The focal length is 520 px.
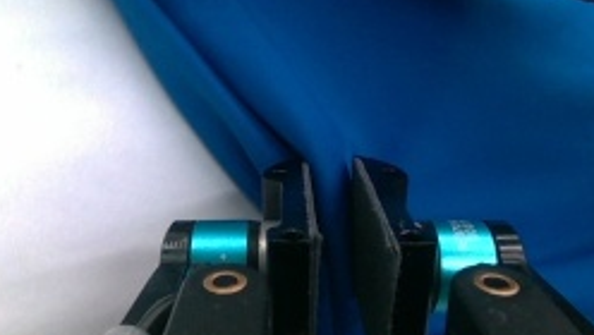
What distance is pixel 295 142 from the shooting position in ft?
0.347

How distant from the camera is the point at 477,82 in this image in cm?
15.5

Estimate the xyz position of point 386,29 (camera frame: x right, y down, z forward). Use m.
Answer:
(0.026, -0.039, 0.152)

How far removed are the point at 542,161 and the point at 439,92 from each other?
34 millimetres

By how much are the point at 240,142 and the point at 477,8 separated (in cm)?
10.7

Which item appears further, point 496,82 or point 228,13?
point 496,82

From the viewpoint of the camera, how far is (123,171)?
11.2 cm

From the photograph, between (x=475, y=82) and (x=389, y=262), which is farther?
(x=475, y=82)

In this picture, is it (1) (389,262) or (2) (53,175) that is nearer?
(1) (389,262)

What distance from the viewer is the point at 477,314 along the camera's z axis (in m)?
0.066

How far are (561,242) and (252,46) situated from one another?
9.1cm

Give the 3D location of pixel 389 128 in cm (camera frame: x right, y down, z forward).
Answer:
(2.3, -1.0, 13.1)

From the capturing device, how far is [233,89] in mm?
112

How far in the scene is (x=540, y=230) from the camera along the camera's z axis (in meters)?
0.130

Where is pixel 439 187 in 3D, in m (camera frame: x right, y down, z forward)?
(0.034, 0.005, 0.126)

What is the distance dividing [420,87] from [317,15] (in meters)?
0.034

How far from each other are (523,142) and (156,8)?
102 millimetres

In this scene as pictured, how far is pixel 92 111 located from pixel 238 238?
5.5 centimetres

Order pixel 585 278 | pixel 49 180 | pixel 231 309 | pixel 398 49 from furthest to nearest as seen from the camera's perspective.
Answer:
pixel 398 49 → pixel 585 278 → pixel 49 180 → pixel 231 309

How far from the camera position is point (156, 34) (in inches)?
4.44

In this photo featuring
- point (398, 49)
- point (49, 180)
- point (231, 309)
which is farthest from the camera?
point (398, 49)

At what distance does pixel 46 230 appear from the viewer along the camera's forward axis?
0.327ft

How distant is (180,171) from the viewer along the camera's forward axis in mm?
116
